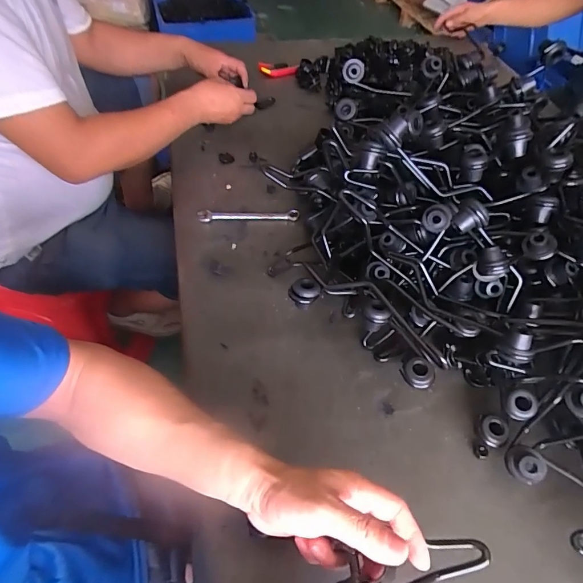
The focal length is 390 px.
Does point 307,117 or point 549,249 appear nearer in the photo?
point 549,249

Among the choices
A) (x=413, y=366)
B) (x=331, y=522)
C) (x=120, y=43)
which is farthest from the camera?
(x=120, y=43)

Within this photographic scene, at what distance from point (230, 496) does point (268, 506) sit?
1.72 inches

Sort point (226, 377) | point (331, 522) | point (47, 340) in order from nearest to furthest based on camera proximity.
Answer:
point (331, 522)
point (47, 340)
point (226, 377)

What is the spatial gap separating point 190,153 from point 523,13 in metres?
1.137

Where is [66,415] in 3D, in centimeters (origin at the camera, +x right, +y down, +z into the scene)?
(-20.2, 11.1, 35.0)

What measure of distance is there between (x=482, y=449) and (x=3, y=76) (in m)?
0.750

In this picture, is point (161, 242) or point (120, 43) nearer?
point (161, 242)

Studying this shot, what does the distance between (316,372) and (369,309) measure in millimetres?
115

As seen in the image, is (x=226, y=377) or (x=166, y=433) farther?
(x=226, y=377)

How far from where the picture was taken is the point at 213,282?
56.6cm

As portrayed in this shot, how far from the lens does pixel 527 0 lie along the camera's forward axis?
114.6 cm

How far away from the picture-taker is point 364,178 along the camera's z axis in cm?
50.8

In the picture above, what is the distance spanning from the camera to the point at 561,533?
1.266ft

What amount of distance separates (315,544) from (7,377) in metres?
0.268

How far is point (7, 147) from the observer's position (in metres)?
0.615

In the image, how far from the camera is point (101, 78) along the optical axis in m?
0.902

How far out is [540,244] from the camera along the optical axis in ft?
1.439

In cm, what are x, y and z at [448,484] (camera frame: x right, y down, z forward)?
(16.6, 20.5, 41.5)

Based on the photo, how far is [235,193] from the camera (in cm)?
69.4

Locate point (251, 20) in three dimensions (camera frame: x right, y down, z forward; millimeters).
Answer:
(-246, -1682, 2420)

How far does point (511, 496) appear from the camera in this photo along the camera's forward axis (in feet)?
1.341

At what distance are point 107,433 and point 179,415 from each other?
0.068m
